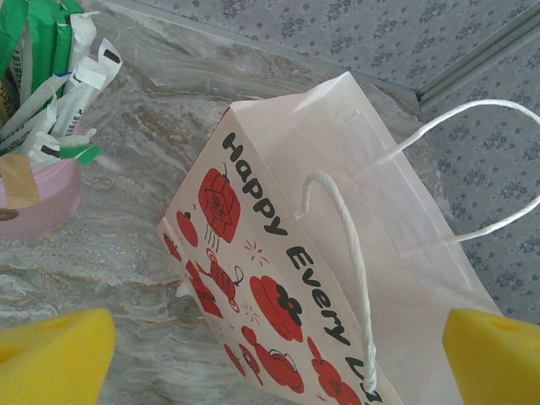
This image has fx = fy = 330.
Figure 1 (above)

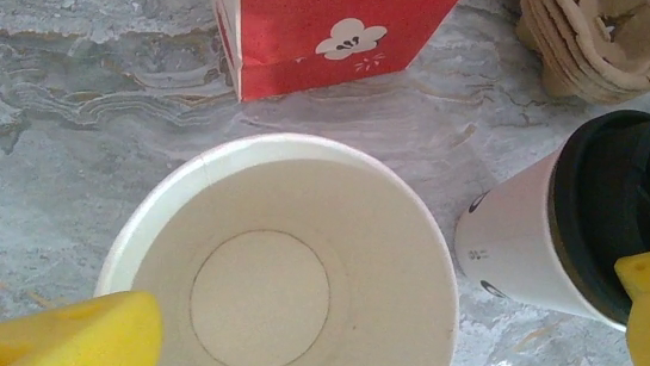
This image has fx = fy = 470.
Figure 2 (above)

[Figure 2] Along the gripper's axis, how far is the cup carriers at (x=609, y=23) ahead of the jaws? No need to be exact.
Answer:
277 millimetres
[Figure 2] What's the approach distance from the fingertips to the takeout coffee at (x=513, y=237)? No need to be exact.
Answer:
103 millimetres
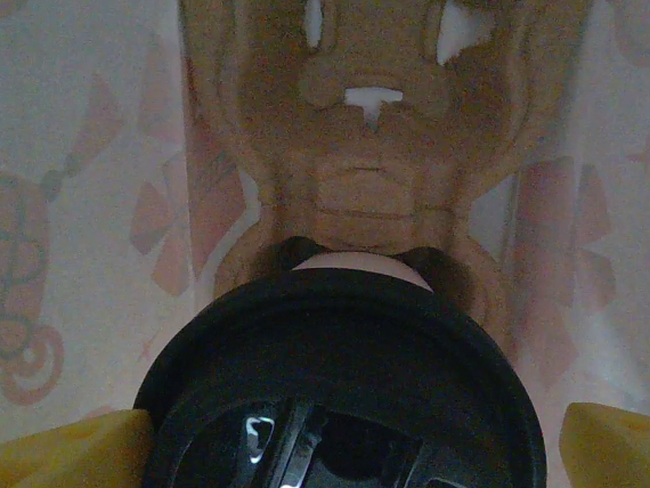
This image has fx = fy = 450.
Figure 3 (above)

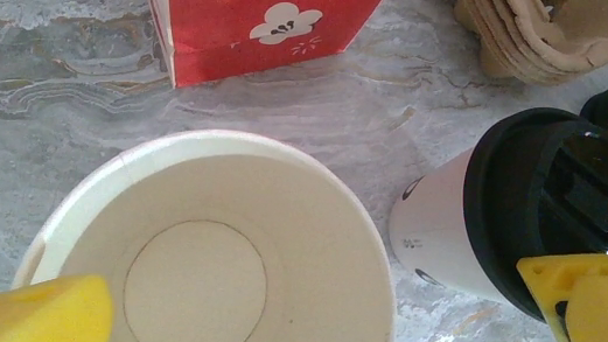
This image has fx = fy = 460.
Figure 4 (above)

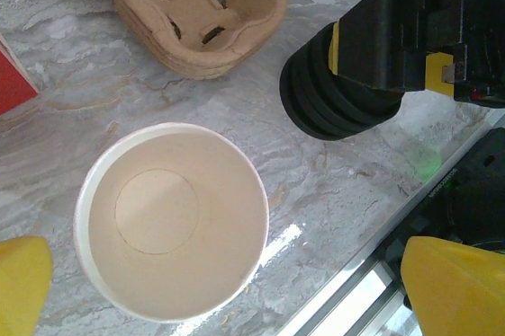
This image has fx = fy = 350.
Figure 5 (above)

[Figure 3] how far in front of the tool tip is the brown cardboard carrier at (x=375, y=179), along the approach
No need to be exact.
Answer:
71 millimetres
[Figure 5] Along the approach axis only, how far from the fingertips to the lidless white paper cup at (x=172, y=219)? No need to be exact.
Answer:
138 millimetres
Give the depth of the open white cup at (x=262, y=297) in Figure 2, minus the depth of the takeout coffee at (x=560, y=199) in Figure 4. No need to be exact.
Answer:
35 millimetres
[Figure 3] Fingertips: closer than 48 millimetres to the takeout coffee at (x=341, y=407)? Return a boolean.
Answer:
true
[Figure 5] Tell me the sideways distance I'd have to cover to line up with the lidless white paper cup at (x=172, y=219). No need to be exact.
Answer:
left by 39 millimetres
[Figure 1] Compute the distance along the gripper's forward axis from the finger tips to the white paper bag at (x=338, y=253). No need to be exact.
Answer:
202 millimetres
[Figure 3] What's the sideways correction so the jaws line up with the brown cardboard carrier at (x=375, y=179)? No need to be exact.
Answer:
right by 6 millimetres
